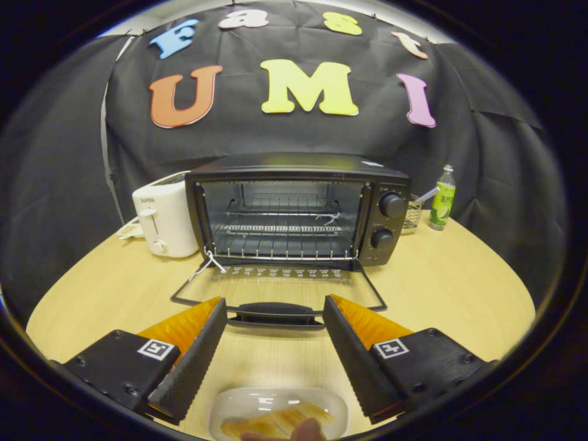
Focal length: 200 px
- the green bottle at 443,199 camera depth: 16.3 inches.
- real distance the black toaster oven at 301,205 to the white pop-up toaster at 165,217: 12.0 inches.
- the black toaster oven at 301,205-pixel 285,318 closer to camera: Pixel 285,318.
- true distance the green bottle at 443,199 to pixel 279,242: 17.8 inches.
